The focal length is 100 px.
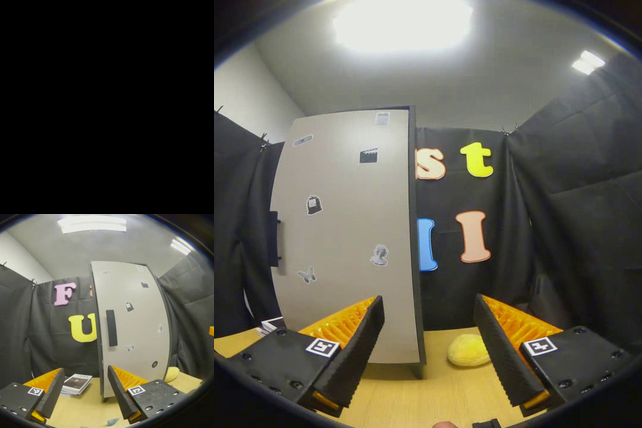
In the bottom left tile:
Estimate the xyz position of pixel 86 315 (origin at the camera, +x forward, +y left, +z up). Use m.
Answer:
(1.000, 0.220, 0.071)

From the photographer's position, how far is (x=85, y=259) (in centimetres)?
185.5

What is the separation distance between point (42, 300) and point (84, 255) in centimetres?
172.0

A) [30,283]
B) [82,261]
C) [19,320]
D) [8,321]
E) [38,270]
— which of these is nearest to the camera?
[8,321]

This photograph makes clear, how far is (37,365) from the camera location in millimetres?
744

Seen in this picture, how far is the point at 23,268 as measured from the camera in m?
0.951

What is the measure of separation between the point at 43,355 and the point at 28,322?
18.83 inches

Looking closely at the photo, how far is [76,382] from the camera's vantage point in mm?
566

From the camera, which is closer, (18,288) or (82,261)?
(18,288)

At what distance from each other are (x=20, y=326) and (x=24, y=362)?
17.78 inches

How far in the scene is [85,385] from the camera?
0.544m

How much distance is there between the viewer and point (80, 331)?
3.106ft

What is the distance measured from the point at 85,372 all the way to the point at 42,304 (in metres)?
1.059

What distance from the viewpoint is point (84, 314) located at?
39.40 inches

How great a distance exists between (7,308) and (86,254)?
2.101m

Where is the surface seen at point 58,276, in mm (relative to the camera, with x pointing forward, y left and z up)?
(2359, 1410, 1594)

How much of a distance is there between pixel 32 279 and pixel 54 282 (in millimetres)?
407

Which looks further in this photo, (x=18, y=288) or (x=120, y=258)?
(x=120, y=258)

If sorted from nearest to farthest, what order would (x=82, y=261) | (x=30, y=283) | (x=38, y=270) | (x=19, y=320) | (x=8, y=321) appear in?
(x=8, y=321)
(x=19, y=320)
(x=30, y=283)
(x=38, y=270)
(x=82, y=261)

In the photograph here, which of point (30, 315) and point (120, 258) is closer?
point (30, 315)

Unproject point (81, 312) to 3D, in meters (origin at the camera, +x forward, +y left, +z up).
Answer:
(1.001, 0.270, 0.102)

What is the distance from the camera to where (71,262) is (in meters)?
1.911

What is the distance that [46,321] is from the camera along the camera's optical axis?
35.55 inches
